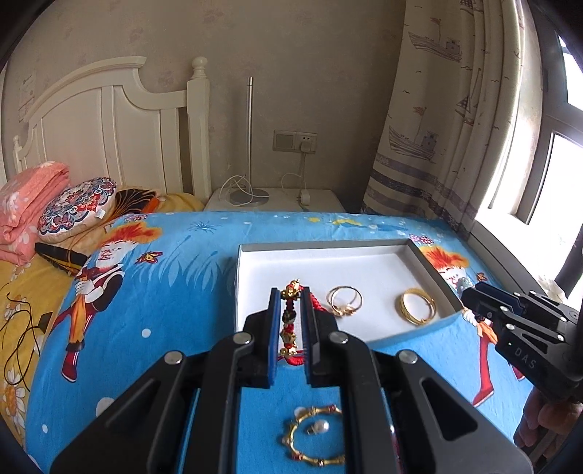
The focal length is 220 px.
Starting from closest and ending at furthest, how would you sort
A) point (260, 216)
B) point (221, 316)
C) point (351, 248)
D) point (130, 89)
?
1. point (221, 316)
2. point (351, 248)
3. point (260, 216)
4. point (130, 89)

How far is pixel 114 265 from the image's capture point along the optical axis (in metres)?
0.28

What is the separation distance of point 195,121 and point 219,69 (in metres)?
0.23

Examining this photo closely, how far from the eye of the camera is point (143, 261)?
0.986ft

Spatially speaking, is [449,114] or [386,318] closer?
[386,318]

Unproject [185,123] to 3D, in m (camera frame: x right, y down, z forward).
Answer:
(-0.406, -0.453, 0.715)

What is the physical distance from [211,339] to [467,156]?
636 mm

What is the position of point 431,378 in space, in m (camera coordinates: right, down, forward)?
(0.042, 0.041, 0.048)

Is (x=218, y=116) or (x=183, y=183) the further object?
(x=183, y=183)

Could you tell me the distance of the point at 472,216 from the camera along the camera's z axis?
40.6cm

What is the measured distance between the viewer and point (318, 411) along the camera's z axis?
160mm

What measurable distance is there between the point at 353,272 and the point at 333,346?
26.7 centimetres

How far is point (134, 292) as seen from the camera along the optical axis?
0.826 ft

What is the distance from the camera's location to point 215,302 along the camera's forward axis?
0.26 m

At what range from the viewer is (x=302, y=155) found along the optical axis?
0.88m

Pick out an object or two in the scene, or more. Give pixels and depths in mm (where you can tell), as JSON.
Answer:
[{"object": "curtain", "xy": [437, 128], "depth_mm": 517}, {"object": "gold bamboo bracelet", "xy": [315, 438]}, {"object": "gold bangle", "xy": [417, 310]}, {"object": "round cushion", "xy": [77, 208]}, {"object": "white tray", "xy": [251, 255], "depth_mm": 320}, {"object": "pink folded blanket", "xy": [26, 204]}]

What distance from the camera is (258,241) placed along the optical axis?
1.208 feet

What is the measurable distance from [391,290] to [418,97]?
59.1 cm
